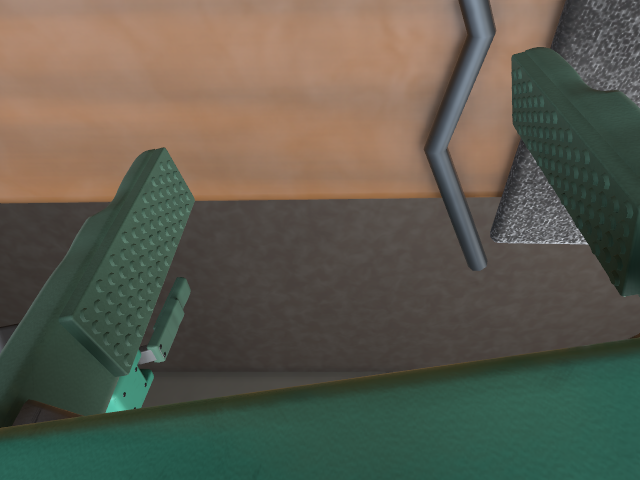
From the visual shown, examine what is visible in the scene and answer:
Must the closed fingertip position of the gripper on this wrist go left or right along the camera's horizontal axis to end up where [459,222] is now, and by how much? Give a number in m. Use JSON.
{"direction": "right", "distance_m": 0.099}

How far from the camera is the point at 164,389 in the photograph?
5.817 feet

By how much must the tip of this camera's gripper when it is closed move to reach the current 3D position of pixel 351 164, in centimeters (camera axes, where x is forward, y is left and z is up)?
(18.6, -1.8, 2.2)

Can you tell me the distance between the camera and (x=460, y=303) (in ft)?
5.035

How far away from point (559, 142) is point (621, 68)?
219 millimetres

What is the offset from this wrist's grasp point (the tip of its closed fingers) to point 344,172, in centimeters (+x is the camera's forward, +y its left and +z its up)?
(19.1, -1.3, 1.7)

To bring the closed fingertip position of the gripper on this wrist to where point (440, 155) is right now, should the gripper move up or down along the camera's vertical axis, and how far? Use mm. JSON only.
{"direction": "up", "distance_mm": 24}

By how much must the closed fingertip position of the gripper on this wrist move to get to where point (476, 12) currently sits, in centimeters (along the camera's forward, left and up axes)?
(10.5, -8.0, 9.0)

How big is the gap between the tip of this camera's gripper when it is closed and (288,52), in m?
0.160

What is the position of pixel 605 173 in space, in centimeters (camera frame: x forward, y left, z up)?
(8.2, -5.1, 1.2)

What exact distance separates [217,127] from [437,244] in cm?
113.6

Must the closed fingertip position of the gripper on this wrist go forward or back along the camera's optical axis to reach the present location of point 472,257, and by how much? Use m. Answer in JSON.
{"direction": "forward", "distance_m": 0.223}

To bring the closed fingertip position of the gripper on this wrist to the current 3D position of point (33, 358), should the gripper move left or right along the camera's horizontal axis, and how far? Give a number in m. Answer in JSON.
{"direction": "left", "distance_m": 0.059}

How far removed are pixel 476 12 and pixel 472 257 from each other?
7.25 inches

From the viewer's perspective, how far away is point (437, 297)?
4.977 ft

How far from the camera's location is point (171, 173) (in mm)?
147

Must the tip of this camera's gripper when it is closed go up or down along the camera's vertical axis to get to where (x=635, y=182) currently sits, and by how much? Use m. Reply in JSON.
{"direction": "down", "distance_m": 0.022}

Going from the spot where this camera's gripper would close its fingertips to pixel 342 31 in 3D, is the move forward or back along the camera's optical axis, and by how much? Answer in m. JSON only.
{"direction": "forward", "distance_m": 0.127}

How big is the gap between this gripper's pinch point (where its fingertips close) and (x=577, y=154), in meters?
0.070

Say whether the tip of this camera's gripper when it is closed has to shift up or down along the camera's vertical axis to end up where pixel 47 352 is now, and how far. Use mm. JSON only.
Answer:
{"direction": "down", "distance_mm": 54}
